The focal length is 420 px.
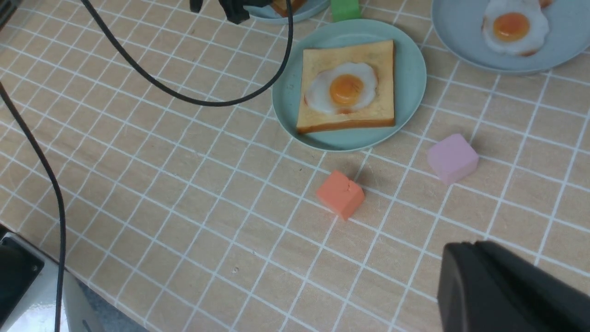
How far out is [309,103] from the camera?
507 mm

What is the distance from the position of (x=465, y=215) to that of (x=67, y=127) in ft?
1.894

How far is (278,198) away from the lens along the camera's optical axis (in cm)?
49.8

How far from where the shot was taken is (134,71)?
65.3cm

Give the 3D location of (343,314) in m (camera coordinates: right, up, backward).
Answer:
(0.040, -0.143, -0.425)

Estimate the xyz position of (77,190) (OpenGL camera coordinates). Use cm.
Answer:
(-31.5, -2.4, -58.4)

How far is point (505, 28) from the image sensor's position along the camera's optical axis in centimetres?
49.2

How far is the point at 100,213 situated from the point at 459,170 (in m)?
0.452

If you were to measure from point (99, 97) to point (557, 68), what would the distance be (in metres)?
0.626

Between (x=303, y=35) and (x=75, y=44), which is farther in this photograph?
(x=75, y=44)

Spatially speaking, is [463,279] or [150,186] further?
[150,186]

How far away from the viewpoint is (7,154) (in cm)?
65.2

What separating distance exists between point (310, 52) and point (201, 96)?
170mm

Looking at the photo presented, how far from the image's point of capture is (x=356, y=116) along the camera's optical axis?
19.06 inches

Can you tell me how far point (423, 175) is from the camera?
1.515 ft

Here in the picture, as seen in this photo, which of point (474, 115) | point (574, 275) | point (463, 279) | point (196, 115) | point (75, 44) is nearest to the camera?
point (463, 279)

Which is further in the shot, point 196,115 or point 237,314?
point 196,115

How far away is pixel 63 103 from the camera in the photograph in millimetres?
666

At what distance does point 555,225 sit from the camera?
0.406 metres

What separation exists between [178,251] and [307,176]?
0.590 feet

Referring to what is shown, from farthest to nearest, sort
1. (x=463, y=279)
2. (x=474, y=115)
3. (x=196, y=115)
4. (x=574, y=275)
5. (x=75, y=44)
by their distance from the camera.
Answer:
(x=75, y=44), (x=196, y=115), (x=474, y=115), (x=574, y=275), (x=463, y=279)

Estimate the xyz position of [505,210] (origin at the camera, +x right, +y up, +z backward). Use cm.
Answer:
(20.3, -3.8, -42.4)

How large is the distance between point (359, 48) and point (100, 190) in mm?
395
